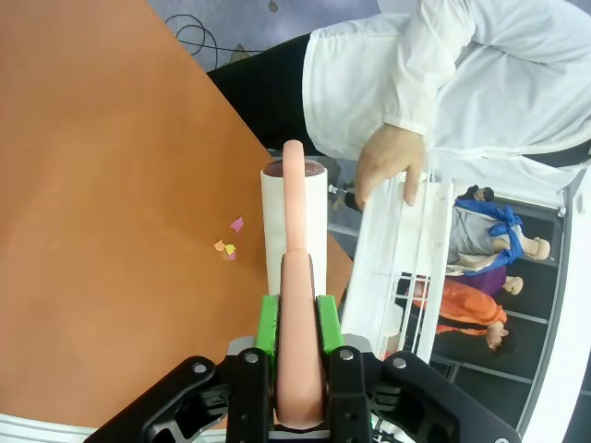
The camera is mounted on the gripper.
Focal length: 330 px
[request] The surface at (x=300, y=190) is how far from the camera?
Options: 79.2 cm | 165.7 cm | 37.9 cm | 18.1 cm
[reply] 18.1 cm
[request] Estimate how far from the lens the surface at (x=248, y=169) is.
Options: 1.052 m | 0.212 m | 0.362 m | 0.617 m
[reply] 0.617 m
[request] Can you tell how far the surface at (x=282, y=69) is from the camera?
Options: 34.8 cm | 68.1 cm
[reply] 68.1 cm
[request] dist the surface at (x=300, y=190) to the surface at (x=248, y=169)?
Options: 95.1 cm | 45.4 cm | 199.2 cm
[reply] 45.4 cm
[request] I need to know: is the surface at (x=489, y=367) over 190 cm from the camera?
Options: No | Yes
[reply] Yes
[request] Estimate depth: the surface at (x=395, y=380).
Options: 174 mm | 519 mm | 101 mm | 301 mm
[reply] 101 mm
